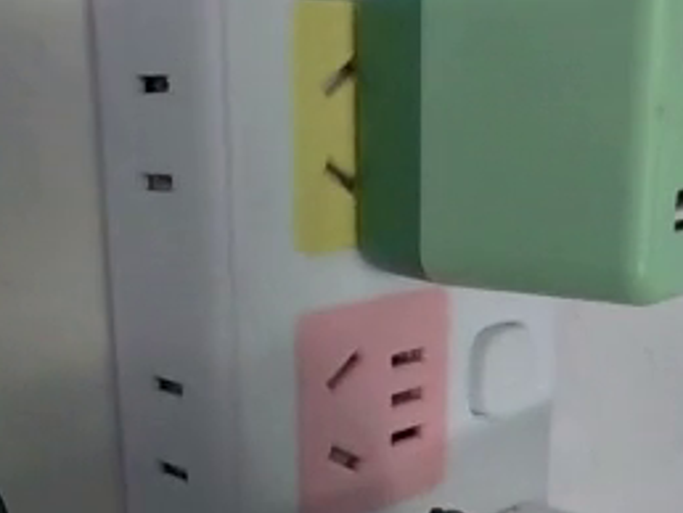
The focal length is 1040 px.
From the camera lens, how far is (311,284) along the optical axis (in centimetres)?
14.8

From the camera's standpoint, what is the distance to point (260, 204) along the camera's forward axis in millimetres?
141

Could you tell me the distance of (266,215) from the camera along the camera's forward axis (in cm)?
14.1

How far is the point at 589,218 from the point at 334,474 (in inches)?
2.12

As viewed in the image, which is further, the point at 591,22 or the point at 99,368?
the point at 99,368

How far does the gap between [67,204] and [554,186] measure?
0.222 ft

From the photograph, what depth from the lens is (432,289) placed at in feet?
0.55

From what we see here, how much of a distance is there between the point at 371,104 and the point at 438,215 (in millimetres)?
18

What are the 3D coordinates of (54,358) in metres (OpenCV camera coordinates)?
(-0.042, 0.015, 0.150)

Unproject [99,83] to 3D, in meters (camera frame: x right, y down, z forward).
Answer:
(-0.035, -0.025, 0.152)

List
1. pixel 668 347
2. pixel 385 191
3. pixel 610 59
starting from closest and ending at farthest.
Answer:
pixel 610 59, pixel 385 191, pixel 668 347

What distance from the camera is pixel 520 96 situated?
13.5cm

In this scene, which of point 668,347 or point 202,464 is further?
point 668,347

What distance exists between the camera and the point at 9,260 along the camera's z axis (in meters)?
0.14

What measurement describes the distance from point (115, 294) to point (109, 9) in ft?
0.13

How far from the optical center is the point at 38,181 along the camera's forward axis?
0.15 m

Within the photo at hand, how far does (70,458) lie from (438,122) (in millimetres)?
73

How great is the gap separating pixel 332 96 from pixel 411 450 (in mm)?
58

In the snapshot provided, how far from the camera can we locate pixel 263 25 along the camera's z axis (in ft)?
0.45

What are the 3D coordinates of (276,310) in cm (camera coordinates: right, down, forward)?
(-0.9, 0.8, 14.4)

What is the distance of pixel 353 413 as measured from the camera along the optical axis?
15.6 cm

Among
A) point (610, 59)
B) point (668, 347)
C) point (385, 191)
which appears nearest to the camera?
point (610, 59)
